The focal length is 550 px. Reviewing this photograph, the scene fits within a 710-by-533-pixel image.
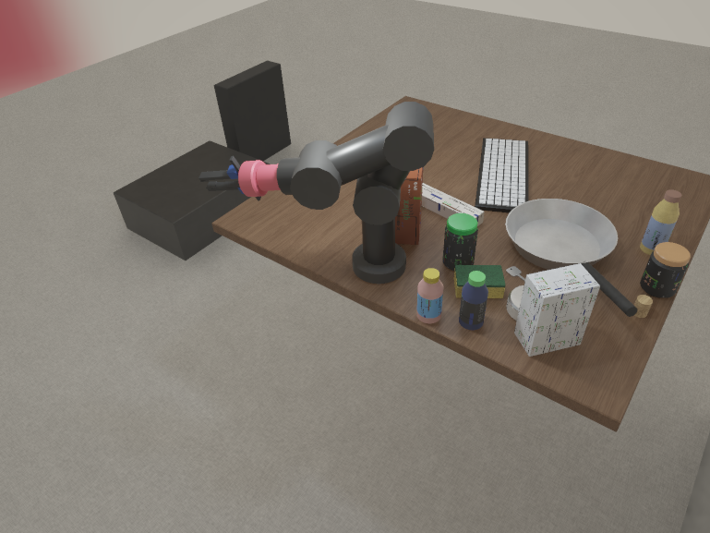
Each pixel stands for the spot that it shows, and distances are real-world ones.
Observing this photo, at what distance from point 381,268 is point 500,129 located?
0.776 meters

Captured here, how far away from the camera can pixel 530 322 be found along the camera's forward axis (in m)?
0.974

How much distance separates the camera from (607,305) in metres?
1.096

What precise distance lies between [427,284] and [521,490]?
3.399ft

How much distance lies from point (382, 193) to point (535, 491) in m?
1.202

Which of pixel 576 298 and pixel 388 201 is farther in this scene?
pixel 388 201

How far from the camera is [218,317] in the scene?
2.352m

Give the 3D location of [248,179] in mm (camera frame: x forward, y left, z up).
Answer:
(1029, 201, 164)

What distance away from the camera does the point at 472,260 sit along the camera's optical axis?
1.177 meters

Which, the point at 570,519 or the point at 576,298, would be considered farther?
the point at 570,519

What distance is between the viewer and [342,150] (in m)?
0.978

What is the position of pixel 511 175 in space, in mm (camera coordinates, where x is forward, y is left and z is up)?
(1443, -417, 241)

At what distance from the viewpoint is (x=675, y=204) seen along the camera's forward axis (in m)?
1.126

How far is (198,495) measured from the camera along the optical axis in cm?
175.4

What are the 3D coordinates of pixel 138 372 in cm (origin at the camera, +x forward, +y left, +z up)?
(214.3, 84.6, -41.5)

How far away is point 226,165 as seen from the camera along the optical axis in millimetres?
2866

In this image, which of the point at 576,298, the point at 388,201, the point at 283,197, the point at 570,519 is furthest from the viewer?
the point at 570,519

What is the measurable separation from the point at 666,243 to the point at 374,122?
38.04 inches

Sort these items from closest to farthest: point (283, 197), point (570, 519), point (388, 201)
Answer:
point (388, 201) → point (283, 197) → point (570, 519)

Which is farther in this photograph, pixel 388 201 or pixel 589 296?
pixel 388 201

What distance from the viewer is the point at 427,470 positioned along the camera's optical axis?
5.843 feet

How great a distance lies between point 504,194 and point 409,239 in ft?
0.999

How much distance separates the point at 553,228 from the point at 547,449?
35.27 inches
